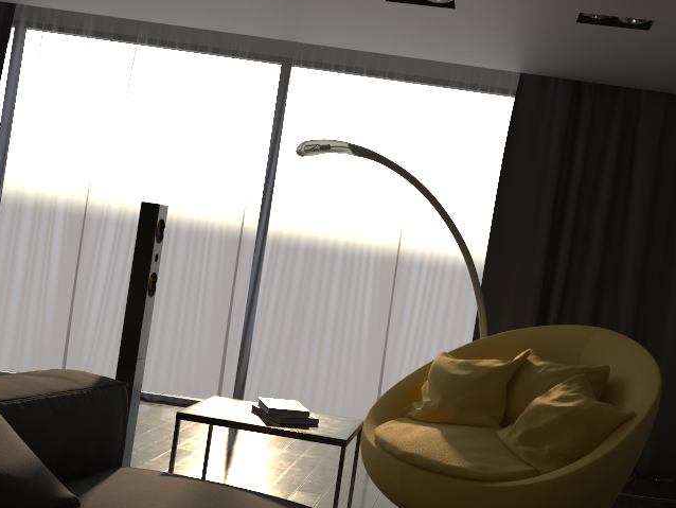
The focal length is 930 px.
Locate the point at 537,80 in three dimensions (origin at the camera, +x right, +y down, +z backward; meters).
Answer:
(1.31, -1.14, -6.04)

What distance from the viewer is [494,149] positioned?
21.1ft

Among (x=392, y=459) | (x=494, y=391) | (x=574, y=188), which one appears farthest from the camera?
(x=574, y=188)

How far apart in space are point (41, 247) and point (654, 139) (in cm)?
421

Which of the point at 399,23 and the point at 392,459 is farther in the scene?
the point at 399,23

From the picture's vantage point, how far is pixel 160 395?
652 cm

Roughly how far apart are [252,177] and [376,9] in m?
1.91

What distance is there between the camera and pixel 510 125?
19.7 feet

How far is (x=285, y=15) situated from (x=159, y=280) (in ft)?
7.14

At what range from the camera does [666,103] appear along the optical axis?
6024 mm

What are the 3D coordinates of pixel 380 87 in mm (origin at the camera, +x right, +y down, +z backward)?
(301, -1157, -6464)

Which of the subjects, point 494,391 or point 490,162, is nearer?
point 494,391

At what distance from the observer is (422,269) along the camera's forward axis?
251 inches

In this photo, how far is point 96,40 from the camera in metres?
6.57

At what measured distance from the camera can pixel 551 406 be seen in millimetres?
4014

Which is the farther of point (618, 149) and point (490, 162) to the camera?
point (490, 162)

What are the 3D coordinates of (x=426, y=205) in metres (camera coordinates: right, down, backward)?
(0.61, -0.34, -6.43)

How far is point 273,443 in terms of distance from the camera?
223 inches

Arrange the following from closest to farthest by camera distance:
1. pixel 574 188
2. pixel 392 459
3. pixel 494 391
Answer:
pixel 392 459
pixel 494 391
pixel 574 188

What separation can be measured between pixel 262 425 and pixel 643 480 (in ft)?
12.3

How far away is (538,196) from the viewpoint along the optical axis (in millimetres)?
6016

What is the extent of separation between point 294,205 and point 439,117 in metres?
1.18

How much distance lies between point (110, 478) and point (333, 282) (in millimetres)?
3688
